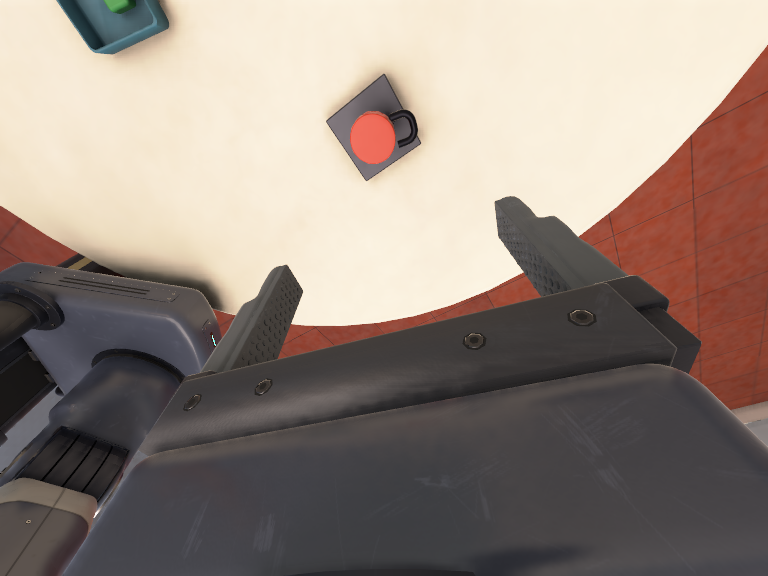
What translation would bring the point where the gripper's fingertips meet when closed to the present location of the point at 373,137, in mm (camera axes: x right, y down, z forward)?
(-15, -151, 175)

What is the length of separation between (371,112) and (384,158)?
1.99 inches

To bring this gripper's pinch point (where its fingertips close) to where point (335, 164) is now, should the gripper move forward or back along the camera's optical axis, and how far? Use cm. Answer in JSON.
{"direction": "forward", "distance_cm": 26.1}

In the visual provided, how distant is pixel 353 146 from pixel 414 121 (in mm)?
73

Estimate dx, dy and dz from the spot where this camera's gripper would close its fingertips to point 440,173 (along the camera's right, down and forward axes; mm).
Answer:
(79, -146, 267)

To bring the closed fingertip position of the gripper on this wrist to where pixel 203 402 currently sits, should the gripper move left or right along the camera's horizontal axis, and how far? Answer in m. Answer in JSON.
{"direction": "left", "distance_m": 0.048}

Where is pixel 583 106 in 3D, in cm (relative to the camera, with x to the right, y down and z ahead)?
(25.5, -23.2, 37.2)

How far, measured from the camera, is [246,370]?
0.077 m

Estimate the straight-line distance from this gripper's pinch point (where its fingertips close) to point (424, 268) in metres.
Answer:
0.369

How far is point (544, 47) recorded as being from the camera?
0.338 m

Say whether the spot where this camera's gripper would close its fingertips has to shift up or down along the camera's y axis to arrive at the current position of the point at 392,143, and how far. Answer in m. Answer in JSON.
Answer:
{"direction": "up", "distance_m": 0.146}

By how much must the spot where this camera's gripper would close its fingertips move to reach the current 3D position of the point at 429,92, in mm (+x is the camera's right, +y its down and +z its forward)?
(54, -225, 210)

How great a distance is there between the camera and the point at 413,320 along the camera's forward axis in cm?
160.9

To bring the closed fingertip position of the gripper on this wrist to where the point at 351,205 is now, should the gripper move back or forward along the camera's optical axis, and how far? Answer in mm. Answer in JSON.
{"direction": "forward", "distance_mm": 296}

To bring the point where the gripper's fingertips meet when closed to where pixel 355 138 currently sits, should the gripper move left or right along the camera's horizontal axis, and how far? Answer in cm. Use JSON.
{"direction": "left", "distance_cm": 3.5}

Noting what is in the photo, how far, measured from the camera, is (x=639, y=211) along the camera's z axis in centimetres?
123.4

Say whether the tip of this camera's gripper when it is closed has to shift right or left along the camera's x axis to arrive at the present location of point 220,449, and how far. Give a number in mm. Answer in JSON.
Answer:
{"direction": "left", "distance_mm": 36}

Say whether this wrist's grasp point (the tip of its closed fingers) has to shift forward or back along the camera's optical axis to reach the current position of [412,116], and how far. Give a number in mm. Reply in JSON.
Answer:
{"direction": "forward", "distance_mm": 159}

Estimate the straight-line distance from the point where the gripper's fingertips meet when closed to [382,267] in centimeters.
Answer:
36.2
